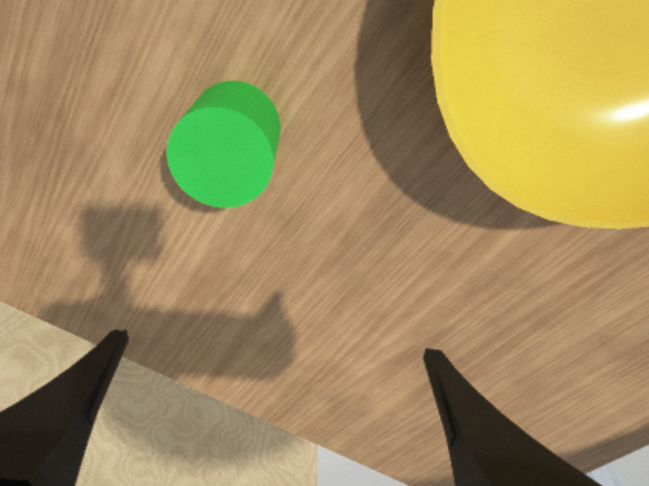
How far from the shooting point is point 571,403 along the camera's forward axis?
0.349 metres

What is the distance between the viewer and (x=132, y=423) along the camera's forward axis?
592 millimetres

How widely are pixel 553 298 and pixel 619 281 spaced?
0.121ft

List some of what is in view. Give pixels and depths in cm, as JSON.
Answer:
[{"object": "bowl", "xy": [609, 43], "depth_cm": 20.4}, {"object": "cylinder", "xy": [226, 144], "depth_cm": 18.3}]

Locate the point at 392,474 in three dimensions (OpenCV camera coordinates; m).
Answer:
(0.060, 0.212, 0.407)

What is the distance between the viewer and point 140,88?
0.693 ft

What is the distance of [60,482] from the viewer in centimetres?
9.1

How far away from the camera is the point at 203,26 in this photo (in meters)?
0.197

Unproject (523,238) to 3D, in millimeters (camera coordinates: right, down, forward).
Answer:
(113, -3, 265)

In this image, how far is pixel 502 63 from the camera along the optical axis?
20.2 centimetres

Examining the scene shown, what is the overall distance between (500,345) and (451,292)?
6.3cm

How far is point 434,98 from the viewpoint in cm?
21.9

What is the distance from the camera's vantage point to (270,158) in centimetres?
18.7
